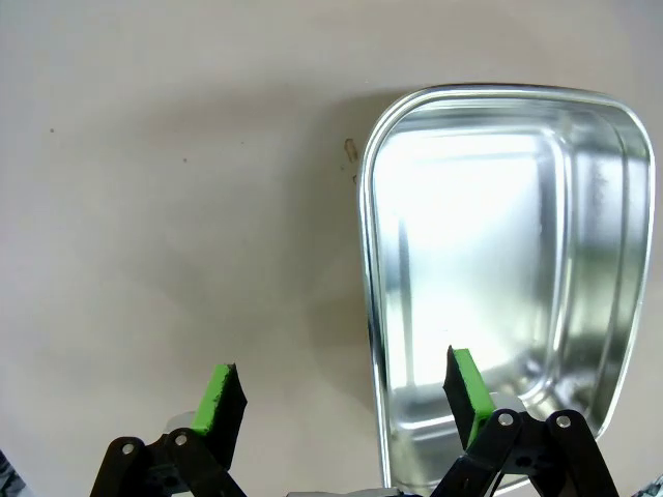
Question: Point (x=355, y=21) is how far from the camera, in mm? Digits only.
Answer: 141

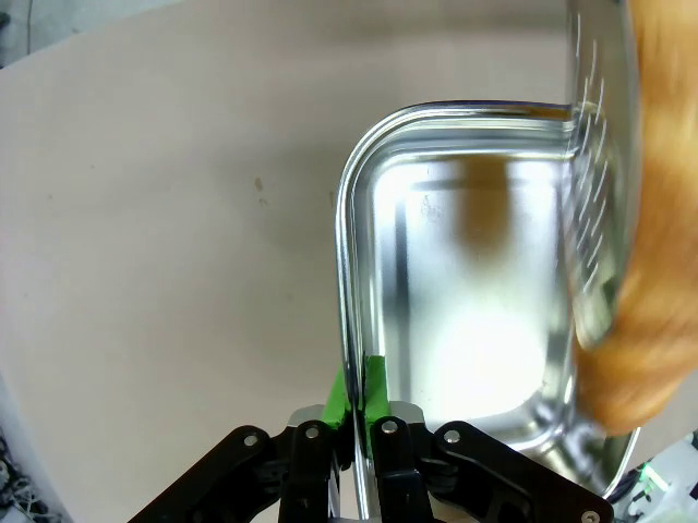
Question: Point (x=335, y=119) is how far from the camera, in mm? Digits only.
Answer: 293

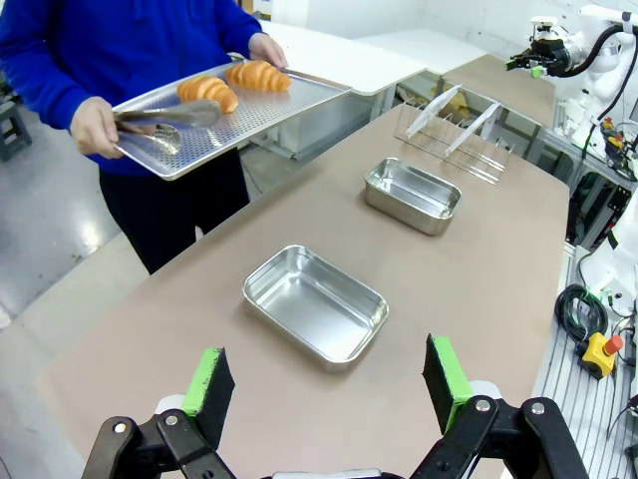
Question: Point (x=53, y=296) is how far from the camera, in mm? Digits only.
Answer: 1447

